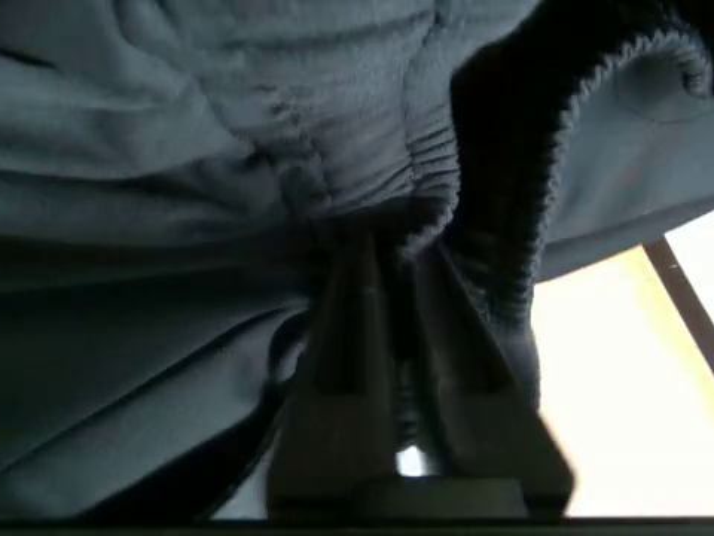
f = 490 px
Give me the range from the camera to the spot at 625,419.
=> About 1.4 m
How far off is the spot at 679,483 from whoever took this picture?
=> About 1.3 m
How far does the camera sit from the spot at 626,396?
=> About 1.4 m
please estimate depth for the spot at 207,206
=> About 0.1 m
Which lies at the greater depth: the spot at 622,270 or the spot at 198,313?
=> The spot at 622,270
